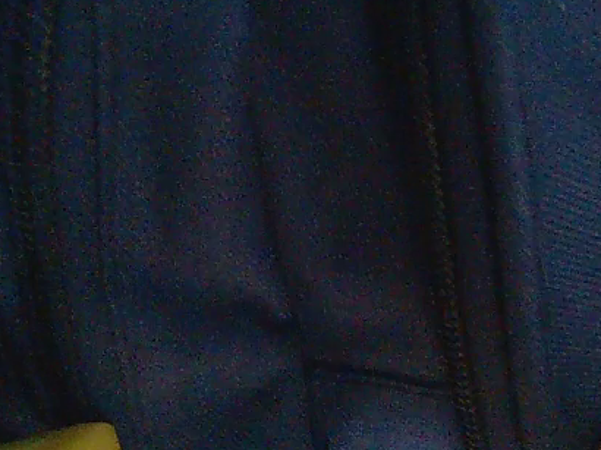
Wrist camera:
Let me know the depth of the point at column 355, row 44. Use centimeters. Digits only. 8.8
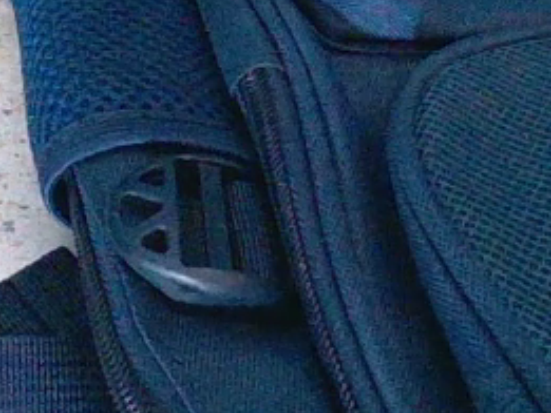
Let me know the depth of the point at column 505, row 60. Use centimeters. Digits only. 17.3
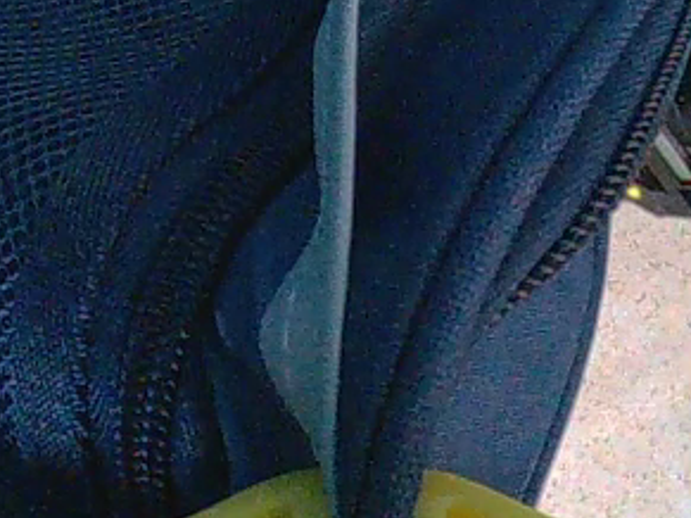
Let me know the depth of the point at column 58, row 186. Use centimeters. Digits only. 12.6
